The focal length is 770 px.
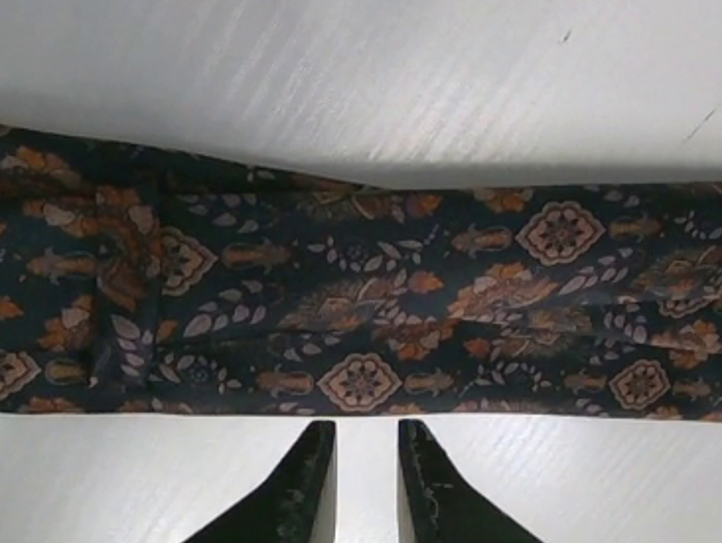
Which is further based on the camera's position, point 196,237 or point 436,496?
point 196,237

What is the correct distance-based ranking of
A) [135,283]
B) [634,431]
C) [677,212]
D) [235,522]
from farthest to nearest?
1. [634,431]
2. [677,212]
3. [135,283]
4. [235,522]

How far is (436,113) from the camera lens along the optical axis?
0.543 feet

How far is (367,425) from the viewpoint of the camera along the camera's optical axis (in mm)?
202

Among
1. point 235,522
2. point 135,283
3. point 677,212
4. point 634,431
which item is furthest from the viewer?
point 634,431

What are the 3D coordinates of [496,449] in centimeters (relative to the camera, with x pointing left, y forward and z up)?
(-3.8, 21.5, -5.0)

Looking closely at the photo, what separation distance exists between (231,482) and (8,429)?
5.6cm

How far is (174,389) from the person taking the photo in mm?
166

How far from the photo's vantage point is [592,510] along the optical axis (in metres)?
0.235

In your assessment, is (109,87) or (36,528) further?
(36,528)

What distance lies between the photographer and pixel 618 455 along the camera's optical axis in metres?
0.227

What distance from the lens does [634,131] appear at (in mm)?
178

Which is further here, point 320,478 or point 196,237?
point 196,237

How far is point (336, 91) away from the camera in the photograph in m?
0.159

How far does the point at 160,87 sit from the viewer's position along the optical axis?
0.497 ft

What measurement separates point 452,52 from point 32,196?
0.088 meters

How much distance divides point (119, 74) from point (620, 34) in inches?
4.04

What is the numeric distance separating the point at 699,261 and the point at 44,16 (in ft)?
0.487

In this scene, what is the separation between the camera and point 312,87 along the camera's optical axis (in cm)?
15.7

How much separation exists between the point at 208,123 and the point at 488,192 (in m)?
0.060

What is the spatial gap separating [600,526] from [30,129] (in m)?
0.197

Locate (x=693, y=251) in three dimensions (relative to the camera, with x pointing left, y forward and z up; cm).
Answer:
(-7.8, 18.1, 0.5)

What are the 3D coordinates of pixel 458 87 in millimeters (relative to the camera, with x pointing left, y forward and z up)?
(-20, 164, 38)
